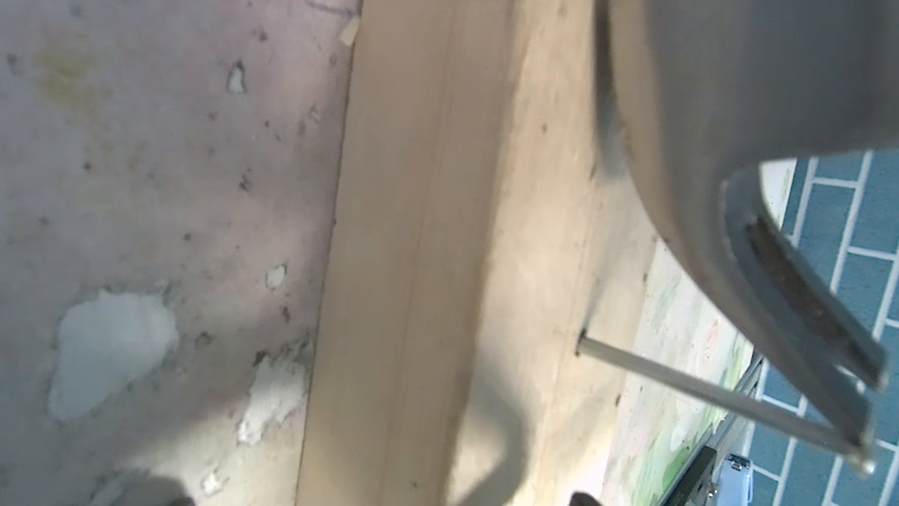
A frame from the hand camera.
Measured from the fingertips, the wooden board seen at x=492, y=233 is 0.055 meters away.
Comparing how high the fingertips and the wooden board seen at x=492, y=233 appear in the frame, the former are lower.
